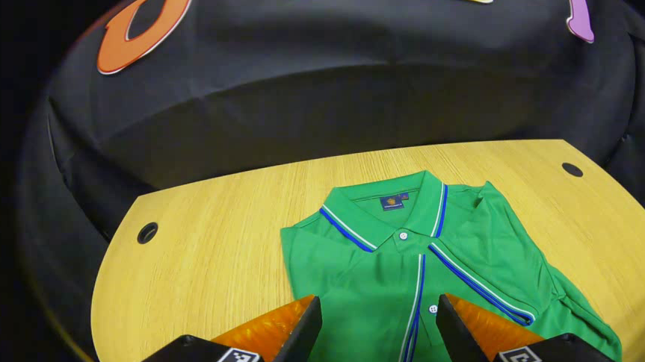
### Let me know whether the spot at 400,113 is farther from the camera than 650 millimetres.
nope

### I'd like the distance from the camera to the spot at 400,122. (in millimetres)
380 millimetres

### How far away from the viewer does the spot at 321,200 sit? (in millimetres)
325 millimetres

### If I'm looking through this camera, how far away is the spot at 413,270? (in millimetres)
197 millimetres

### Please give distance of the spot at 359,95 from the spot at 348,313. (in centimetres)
33.0 centimetres

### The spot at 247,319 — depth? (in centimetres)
19.0 centimetres

